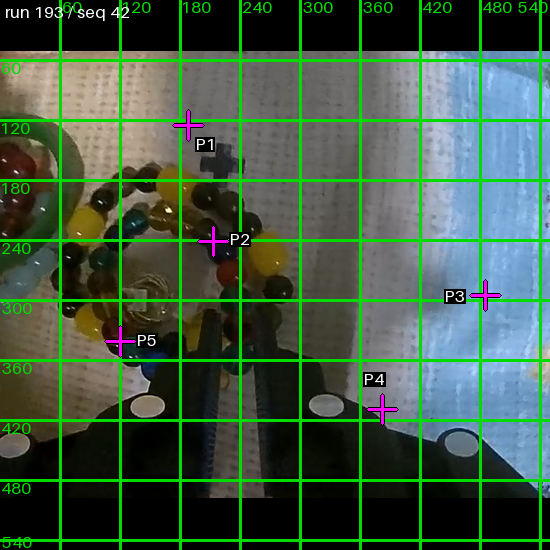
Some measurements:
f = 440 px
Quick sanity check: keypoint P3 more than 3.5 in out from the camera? Yes
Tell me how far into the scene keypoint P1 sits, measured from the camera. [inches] 6 in
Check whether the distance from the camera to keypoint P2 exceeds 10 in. No
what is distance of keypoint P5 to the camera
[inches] 5 in
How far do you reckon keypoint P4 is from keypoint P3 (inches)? 2 in
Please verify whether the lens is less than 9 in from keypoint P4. Yes
